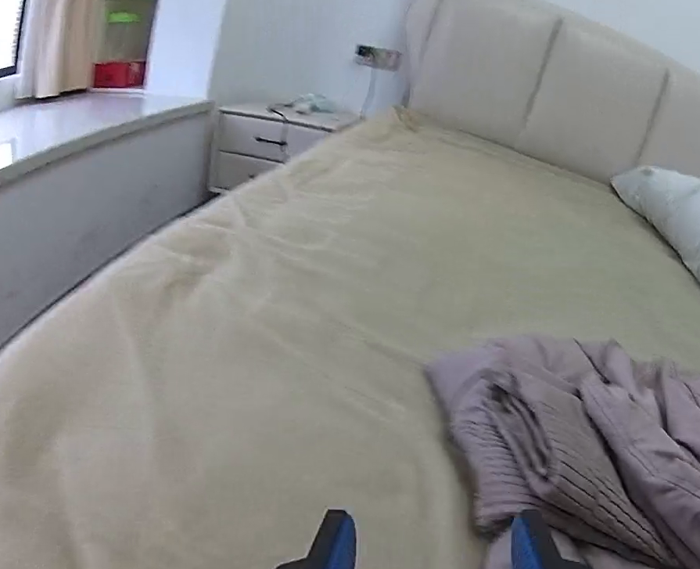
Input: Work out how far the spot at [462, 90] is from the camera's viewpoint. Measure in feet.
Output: 5.5 ft.
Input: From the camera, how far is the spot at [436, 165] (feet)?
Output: 3.8 ft.
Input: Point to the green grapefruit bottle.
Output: No green grapefruit bottle visible.
